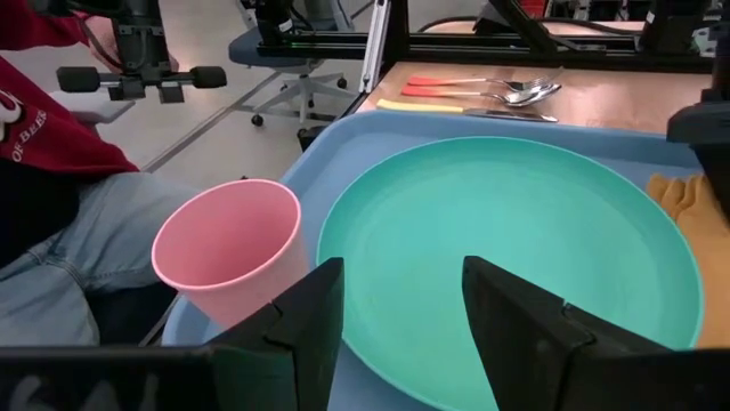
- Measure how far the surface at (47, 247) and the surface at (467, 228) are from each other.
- 72.9 cm
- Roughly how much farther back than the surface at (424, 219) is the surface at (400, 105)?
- 15.5 cm
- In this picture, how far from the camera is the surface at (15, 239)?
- 59.5 cm
